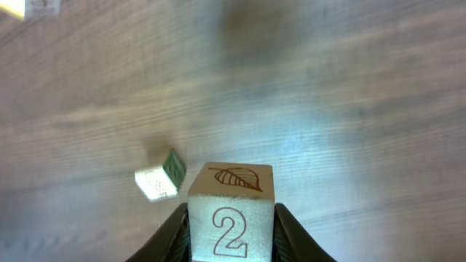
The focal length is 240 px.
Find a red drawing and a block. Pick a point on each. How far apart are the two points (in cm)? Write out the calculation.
Red drawing: at (238, 177), depth: about 8.9 cm
Block: at (230, 193), depth: about 7.7 cm
Offset across the image: about 0.4 cm
Depth offset = 8.9 - 7.7 = 1.2 cm
Distance = sqrt(offset across the image^2 + depth offset^2) = sqrt(0.4^2 + 1.2^2) = 1.3 cm
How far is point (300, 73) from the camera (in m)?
0.173
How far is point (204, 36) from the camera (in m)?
0.167
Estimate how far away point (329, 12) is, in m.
0.151
